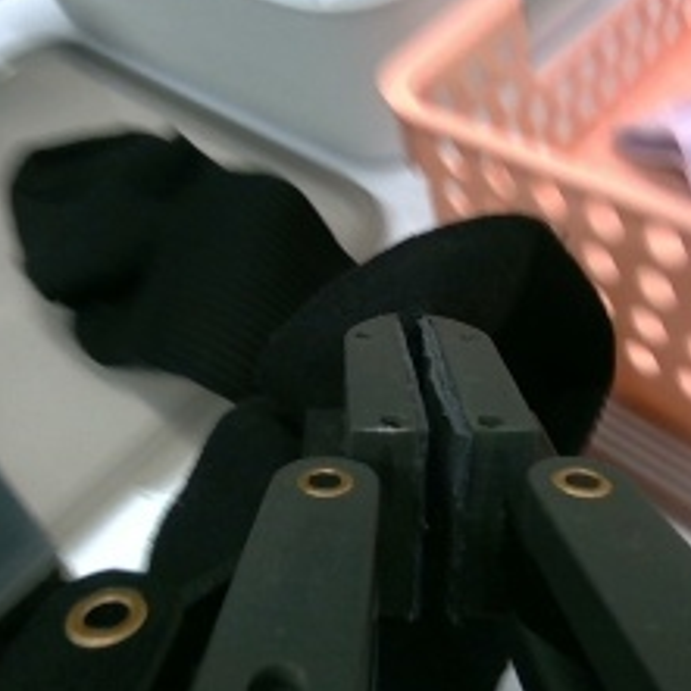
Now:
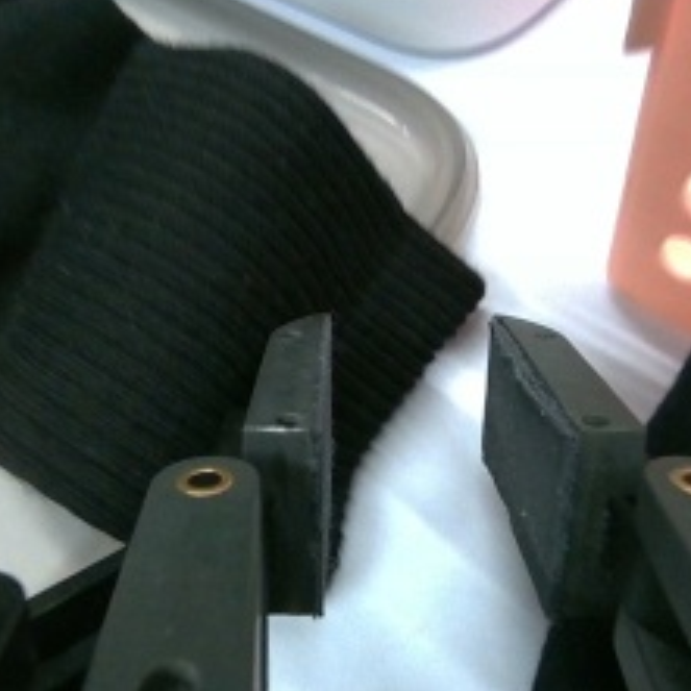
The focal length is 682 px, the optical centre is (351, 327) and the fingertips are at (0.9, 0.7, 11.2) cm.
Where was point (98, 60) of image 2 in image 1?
[183, 173]
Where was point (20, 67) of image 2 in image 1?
[136, 171]
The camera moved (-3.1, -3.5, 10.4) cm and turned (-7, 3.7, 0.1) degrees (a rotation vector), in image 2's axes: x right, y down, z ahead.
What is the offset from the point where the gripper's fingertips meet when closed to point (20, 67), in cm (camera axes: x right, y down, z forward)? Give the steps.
In image 1: (136, 171)
Lens distortion: small
Corrected for the turn = (136, 171) rotated by (7, -3.7, -0.1) degrees = (77, 76)
Disparity in x = 77 - 20 = 57 px
Pixels from centre = 77 - 351 = -274 px
Depth = (focal length · move right - pixels from centre · move ahead) / disparity = (682 · (-3.1) - (-274) · 10.4) / 57 = (-2114.2 - (-2849.6)) / 57 = 735.4 / 57 = 12.9 cm
Right of the camera = (x - centre x) · depth / focal length = (20 - 351) · 12.9 / 682 = -6.3 cm
Down from the camera = (y - centre y) · depth / focal length = (67 - 327) · 12.9 / 682 = -4.9 cm
From the fingertips = (right, down, depth) - fingertips = (-6.3, -4.9, 12.9) - (0.9, 0.7, 11.2) = (-7.2, -5.6, 1.7) cm
Between the fingers? no
